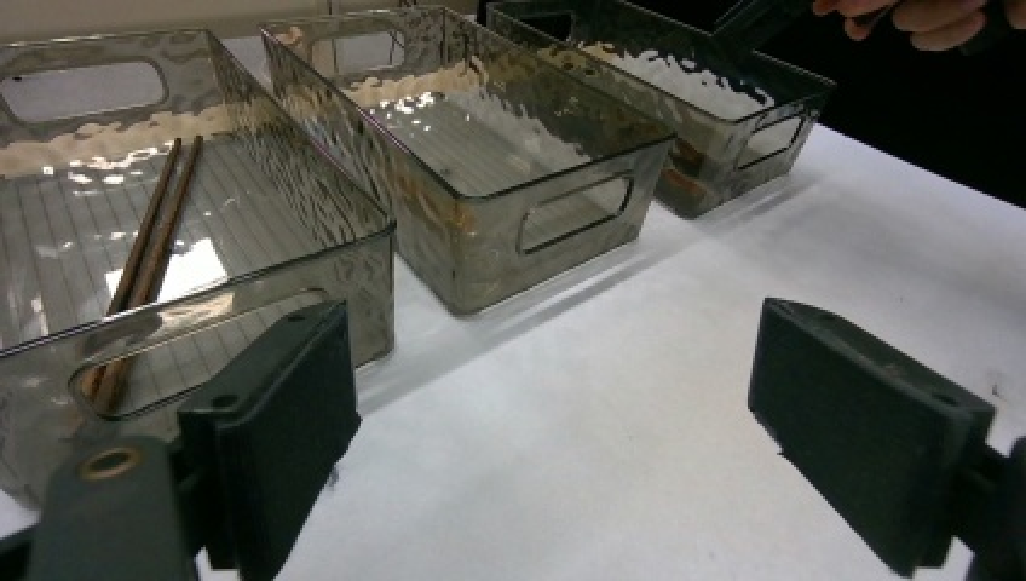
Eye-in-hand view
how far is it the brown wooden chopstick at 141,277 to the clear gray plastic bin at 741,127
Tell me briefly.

It's about 14.2 inches.

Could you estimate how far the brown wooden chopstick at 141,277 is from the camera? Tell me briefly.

Close to 10.6 inches.

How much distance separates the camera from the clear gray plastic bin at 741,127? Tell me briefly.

It's 13.3 inches away.

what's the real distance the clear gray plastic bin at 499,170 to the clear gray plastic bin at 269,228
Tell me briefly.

~6.6 inches

